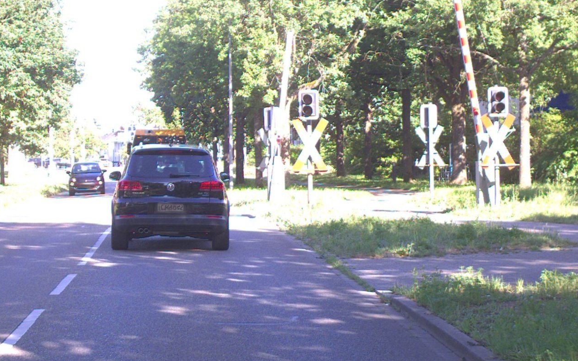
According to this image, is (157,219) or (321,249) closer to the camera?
(157,219)

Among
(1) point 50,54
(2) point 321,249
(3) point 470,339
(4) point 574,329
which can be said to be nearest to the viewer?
(4) point 574,329

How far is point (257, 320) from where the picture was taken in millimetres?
14519

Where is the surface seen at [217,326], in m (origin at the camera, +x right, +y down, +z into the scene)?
(-0.63, 1.29, 13.83)

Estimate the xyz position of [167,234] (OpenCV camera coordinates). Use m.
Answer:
(-1.83, 0.81, 23.42)

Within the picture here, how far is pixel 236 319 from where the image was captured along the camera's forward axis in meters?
14.5

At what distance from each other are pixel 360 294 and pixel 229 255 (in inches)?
246

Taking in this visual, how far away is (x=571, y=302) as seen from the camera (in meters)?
14.4

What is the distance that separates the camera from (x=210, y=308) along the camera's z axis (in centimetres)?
1548

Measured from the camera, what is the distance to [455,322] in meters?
13.5

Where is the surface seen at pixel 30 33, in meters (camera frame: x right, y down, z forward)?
(-8.99, -5.06, 54.00)

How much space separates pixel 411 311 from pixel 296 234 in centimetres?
1311

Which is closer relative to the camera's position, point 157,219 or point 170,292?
point 170,292

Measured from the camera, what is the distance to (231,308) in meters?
15.4

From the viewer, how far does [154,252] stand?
23.7 metres

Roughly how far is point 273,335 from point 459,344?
66.3 inches

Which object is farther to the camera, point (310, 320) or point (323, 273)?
point (323, 273)

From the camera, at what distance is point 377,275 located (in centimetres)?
1953

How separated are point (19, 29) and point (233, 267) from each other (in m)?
34.8

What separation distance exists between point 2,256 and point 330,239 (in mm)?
5272

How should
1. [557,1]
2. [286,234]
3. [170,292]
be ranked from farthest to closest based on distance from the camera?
1. [557,1]
2. [286,234]
3. [170,292]

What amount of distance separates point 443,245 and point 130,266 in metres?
5.06

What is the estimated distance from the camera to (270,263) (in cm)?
2139
